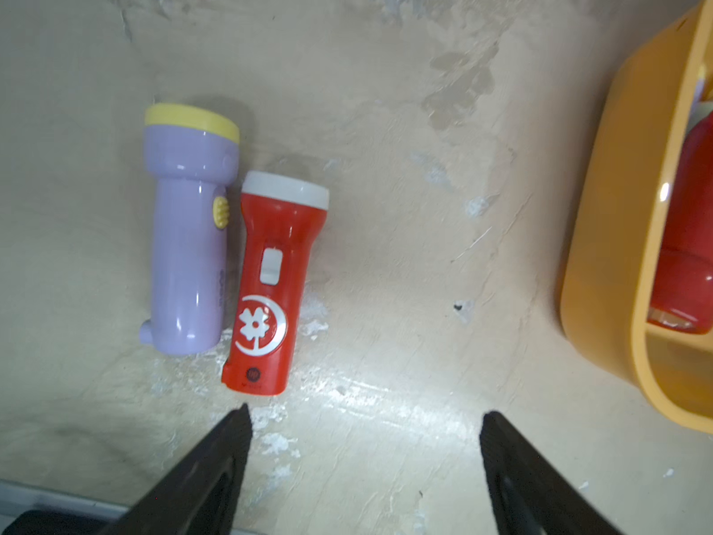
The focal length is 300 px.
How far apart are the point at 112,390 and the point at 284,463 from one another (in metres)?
0.11

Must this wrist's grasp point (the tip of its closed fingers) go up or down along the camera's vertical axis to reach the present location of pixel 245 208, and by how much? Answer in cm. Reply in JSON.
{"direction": "up", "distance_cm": 7.7}

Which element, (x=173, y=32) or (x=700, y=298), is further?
(x=173, y=32)

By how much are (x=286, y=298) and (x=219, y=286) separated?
0.128ft

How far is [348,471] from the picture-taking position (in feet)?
0.69

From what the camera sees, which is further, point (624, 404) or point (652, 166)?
point (624, 404)

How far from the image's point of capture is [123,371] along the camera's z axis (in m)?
0.19

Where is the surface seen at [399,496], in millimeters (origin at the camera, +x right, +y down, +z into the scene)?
(30, 151, 214)

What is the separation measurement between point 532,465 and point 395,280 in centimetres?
14.3

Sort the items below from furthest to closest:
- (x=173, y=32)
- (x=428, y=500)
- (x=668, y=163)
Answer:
(x=428, y=500) → (x=173, y=32) → (x=668, y=163)

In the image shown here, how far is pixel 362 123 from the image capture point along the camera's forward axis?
20.1cm

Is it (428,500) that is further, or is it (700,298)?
(428,500)

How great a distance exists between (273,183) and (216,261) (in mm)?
52

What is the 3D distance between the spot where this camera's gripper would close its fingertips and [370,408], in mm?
120

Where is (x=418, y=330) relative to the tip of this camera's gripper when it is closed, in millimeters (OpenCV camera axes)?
(39, -7, 114)

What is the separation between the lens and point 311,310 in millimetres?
202

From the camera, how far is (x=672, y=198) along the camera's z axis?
0.17 m

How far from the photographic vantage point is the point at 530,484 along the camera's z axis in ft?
0.22

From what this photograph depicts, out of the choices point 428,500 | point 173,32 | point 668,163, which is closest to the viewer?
point 668,163

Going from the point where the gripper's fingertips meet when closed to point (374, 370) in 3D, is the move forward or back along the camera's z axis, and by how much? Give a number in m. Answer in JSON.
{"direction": "forward", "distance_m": 0.112}

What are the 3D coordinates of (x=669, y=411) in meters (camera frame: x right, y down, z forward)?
(0.161, 0.069, 0.148)

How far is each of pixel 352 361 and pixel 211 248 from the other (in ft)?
0.36

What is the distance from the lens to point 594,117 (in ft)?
0.71

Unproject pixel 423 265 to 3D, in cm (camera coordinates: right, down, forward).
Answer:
(4.7, -0.1, 20.9)

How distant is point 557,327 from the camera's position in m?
0.22

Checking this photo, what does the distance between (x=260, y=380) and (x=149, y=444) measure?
9.2cm

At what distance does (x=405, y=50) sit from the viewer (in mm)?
201
